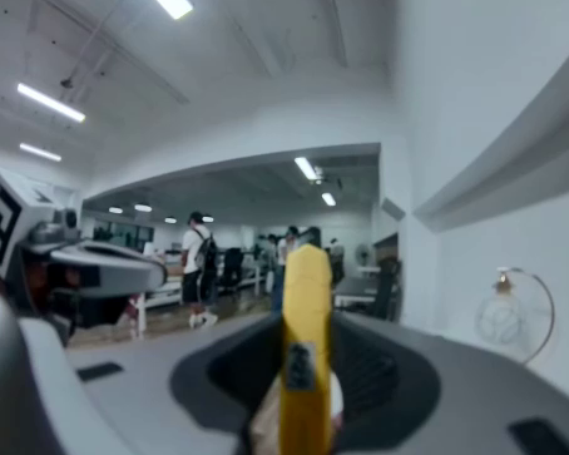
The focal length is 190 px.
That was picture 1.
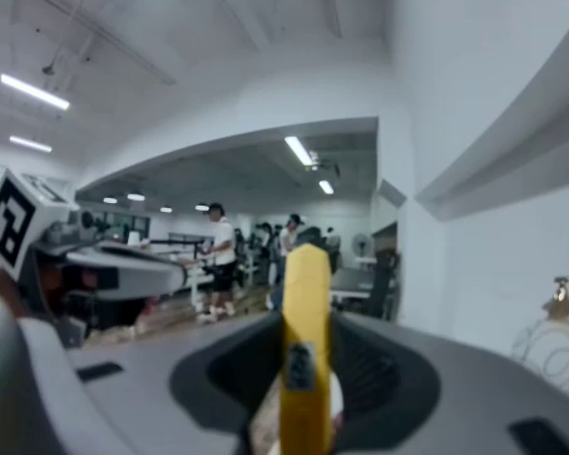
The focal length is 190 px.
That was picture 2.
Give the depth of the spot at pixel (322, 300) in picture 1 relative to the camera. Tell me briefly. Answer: Approximately 0.4ft.
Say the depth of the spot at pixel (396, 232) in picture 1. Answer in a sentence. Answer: The spot at pixel (396, 232) in picture 1 sits about 6.4ft away.
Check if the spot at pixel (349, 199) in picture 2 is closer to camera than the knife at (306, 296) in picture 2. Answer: no
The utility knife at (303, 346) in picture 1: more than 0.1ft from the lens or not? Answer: yes
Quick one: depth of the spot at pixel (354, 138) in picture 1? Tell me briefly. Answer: Close to 4.9ft.
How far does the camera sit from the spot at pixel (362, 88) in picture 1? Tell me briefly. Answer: Approximately 5.0ft.
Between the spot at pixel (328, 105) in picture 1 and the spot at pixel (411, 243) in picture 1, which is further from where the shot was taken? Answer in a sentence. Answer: It's the spot at pixel (328, 105) in picture 1.
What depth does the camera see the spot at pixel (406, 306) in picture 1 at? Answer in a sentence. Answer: It's about 3.6ft away.
